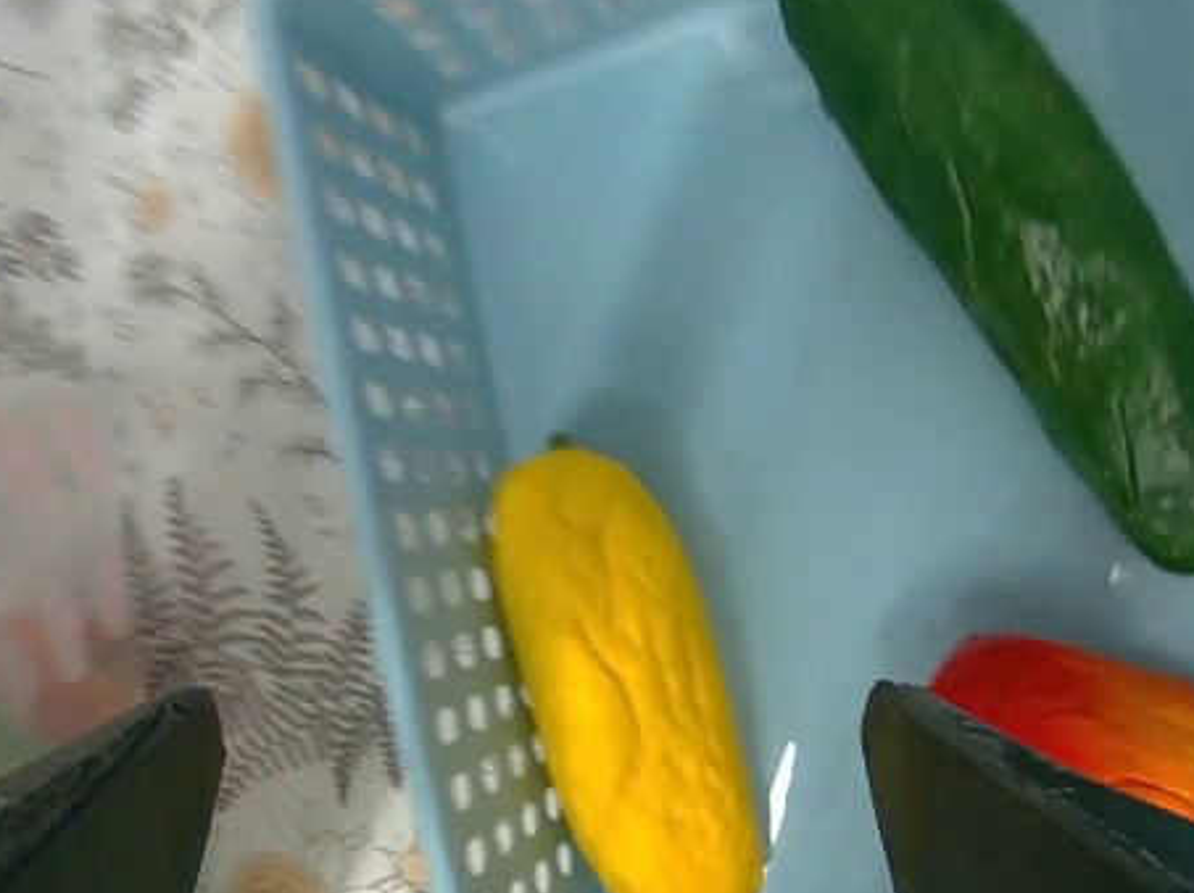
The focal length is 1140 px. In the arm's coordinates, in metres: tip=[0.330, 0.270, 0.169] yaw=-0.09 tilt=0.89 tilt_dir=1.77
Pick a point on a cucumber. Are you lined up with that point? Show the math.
Cucumber: at (950, 101)
Spot straight below the gripper: (749, 619)
Offset right in the picture ≈ 0.050 m
Offset up in the picture ≈ 0.114 m
Picture right, in the arm's axes = (cos(yaw), sin(yaw)) = (cos(-0.09), sin(-0.09)) = (0.996, -0.090)
Picture up, in the arm's axes = (-sin(yaw), cos(yaw)) = (0.090, 0.996)
Move = offset right × picture right + offset up × picture up = 0.050 × (0.996, -0.090) + 0.114 × (0.090, 0.996) = (0.060, 0.109) m
New position = tip + move = (0.330, 0.270) + (0.060, 0.109) = (0.390, 0.379) m
Distance to move = √(0.060² + 0.109²) = 0.124 m
Lined up (within 0.02 m)? 0.124 ≥ 0.02, so no
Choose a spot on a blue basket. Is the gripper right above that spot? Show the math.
Blue basket: at (615, 267)
Spot straight below the gripper: (749, 619)
Offset right in the picture ≈ -0.035 m
Offset up in the picture ≈ 0.095 m
Picture right, in the arm's axes = (cos(yaw), sin(yaw)) = (cos(-0.09), sin(-0.09)) = (0.996, -0.090)
Picture up, in the arm's axes = (-sin(yaw), cos(yaw)) = (0.090, 0.996)
Move = offset right × picture right + offset up × picture up = -0.035 × (0.996, -0.090) + 0.095 × (0.090, 0.996) = (-0.026, 0.098) m
New position = tip + move = (0.330, 0.270) + (-0.026, 0.098) = (0.304, 0.368) m
Distance to move = √((-0.026)² + 0.098²) = 0.101 m
Lined up (within 0.02 m)? 0.101 ≥ 0.02, so no
